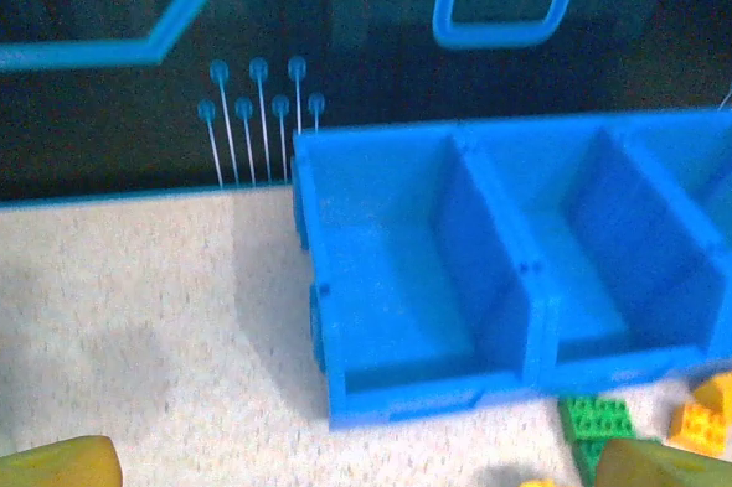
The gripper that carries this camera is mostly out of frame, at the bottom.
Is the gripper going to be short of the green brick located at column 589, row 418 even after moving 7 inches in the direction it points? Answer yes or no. Yes
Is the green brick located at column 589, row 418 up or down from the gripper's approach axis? down
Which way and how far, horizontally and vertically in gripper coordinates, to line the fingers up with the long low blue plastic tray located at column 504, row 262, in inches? 4.3 to the right / 2.9 down
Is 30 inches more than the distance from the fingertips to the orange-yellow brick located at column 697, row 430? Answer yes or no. Yes
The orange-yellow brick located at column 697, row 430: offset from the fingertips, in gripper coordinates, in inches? 10.5 to the right / 7.7 down / 8.6 forward
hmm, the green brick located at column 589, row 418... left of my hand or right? right
